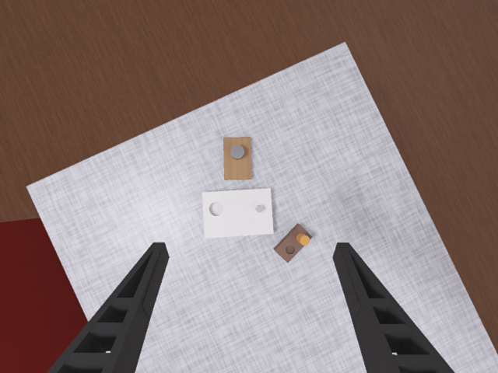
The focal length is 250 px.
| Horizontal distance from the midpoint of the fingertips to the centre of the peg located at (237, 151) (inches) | 3.8 |
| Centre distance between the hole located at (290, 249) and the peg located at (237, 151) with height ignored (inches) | 7.3 |
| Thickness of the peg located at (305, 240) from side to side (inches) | 0.6 |
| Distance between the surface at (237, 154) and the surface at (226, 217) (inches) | 4.2 |
